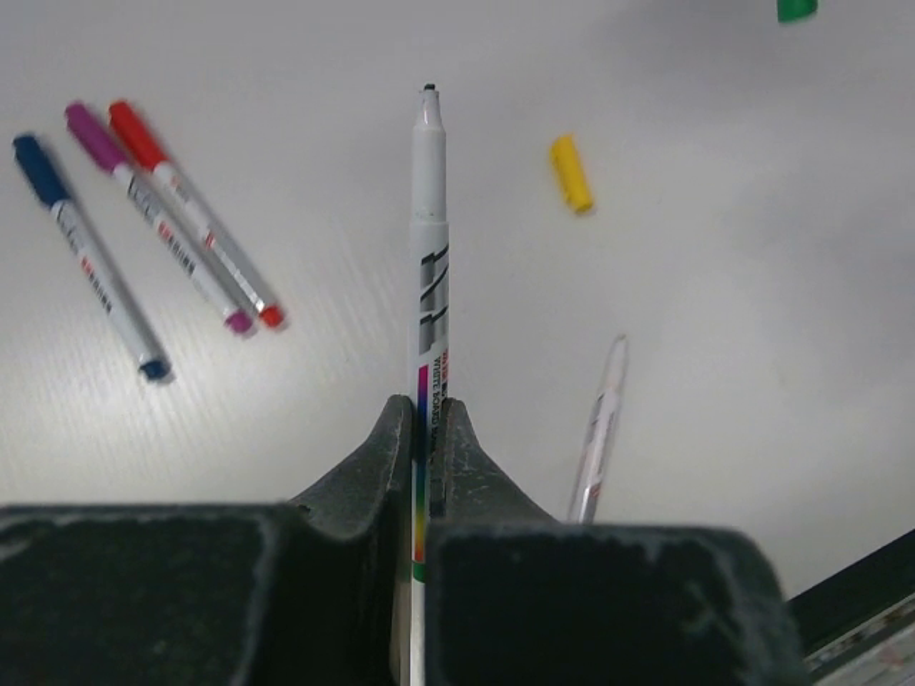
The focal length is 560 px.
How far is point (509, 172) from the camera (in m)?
0.301
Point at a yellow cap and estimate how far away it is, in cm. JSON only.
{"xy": [564, 153], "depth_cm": 29.6}
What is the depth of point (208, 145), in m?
0.288
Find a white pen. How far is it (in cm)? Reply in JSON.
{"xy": [598, 442], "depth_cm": 26.8}
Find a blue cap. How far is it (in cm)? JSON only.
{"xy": [46, 182], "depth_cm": 26.9}
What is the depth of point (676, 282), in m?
0.297
